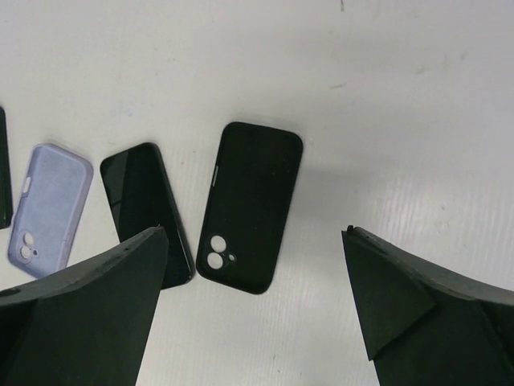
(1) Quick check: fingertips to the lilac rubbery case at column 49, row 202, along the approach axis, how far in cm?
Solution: The lilac rubbery case at column 49, row 202: 13.6cm.
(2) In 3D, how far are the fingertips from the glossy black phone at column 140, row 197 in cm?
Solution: Approximately 20.5cm.
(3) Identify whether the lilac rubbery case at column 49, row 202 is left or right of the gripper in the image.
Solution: Left, I think.
